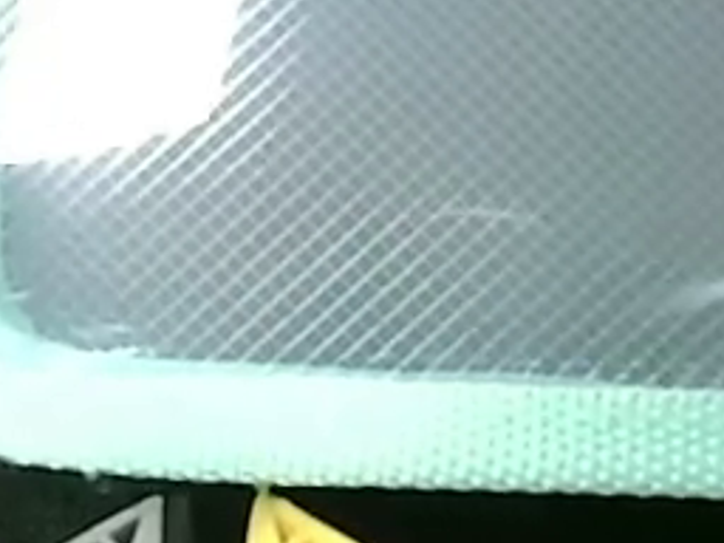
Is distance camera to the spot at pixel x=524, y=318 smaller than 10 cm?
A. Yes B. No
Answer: B
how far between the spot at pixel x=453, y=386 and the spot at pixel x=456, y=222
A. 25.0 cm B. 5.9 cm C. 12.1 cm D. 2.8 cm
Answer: D
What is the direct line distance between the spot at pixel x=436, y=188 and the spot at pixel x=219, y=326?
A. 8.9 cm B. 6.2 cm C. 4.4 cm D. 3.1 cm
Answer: D
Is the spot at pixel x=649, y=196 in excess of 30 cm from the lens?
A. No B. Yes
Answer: A
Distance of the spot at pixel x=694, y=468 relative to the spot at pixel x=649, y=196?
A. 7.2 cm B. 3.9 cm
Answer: B
